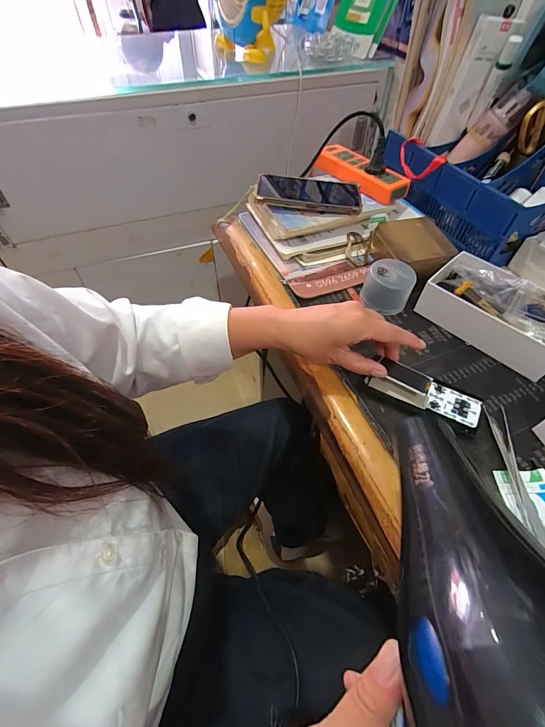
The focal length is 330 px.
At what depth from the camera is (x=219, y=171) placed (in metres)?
0.882

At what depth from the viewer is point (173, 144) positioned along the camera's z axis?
2.614ft

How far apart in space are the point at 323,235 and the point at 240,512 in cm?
49.9

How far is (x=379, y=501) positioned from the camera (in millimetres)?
319

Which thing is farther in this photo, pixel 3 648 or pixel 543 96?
pixel 543 96

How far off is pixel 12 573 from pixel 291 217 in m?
0.501

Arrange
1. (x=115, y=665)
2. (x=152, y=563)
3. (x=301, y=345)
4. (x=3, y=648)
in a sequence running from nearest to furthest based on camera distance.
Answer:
(x=3, y=648) → (x=115, y=665) → (x=152, y=563) → (x=301, y=345)

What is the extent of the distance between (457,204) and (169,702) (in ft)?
2.406

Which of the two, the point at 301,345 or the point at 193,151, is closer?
the point at 301,345

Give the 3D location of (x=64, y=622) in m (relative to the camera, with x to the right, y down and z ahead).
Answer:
(-0.120, 0.150, 0.192)

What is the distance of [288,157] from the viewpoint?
0.897 metres

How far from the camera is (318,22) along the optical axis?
106.7 cm

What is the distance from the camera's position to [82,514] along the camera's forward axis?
9.01 inches

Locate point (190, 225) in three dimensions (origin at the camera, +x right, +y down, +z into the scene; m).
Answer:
(-0.236, -0.398, 0.957)

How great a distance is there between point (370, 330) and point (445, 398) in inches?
4.81

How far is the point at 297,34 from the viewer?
1.148m

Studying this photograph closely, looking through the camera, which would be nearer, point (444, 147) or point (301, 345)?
point (301, 345)

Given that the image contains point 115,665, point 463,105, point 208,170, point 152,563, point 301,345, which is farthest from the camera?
point 208,170

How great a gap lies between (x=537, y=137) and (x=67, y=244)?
39.59 inches

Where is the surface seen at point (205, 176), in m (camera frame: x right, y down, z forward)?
(-0.177, -0.496, 0.880)

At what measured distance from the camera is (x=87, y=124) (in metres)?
0.722

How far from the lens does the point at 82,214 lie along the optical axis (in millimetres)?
838

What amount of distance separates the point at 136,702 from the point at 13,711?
75 millimetres
